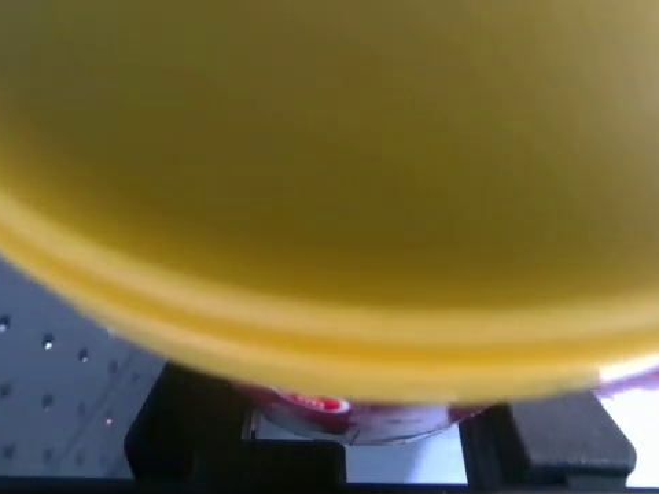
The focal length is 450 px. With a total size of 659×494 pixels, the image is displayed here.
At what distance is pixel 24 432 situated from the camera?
0.20 metres

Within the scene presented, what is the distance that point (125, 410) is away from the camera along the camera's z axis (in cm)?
26.0

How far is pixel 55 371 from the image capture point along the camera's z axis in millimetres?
203

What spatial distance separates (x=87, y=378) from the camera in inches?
8.75

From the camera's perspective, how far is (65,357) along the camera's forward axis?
0.671 ft

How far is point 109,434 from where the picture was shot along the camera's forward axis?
0.25 metres

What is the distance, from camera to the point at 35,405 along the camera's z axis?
200mm

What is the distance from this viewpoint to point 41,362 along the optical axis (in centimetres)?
19.4
